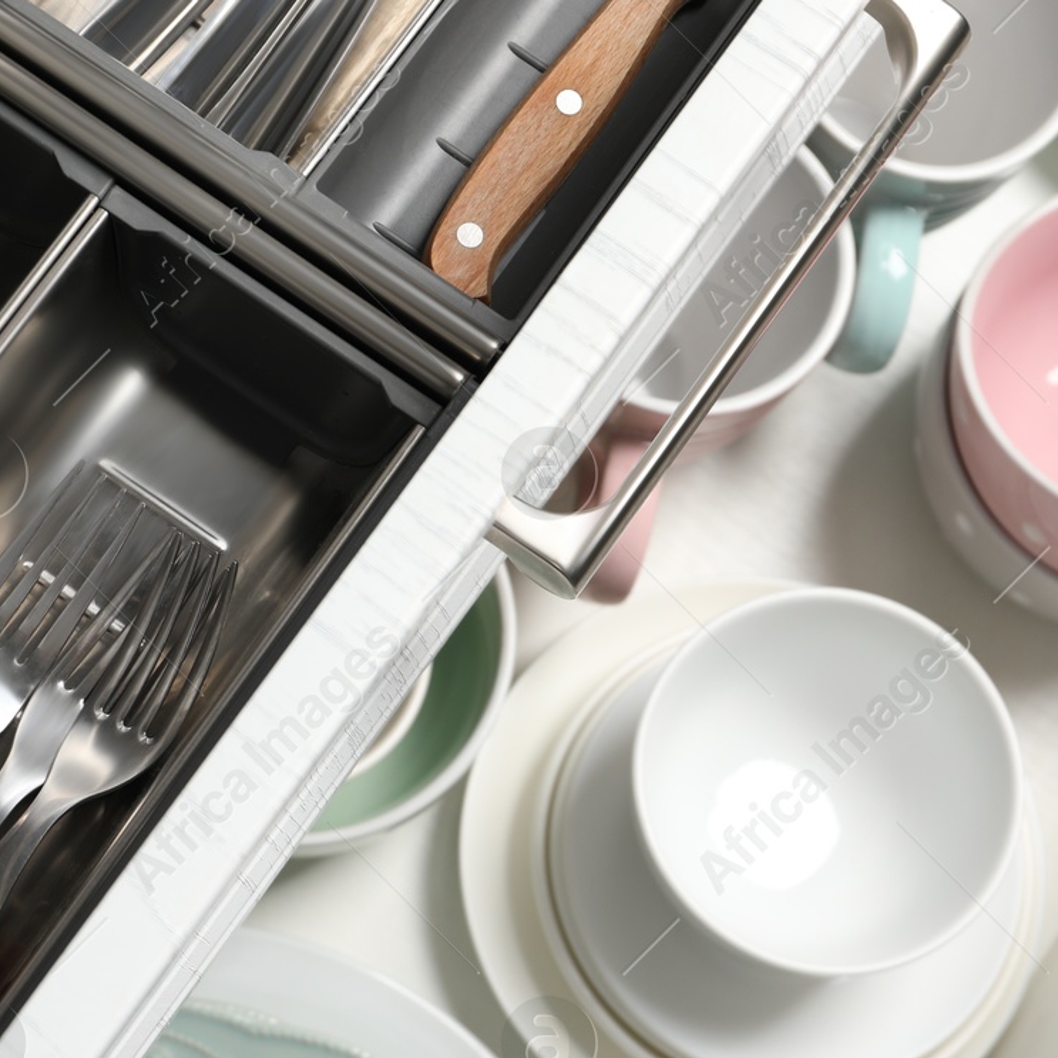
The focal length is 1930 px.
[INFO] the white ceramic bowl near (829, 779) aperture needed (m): 0.11
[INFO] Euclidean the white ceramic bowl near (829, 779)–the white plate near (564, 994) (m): 0.10
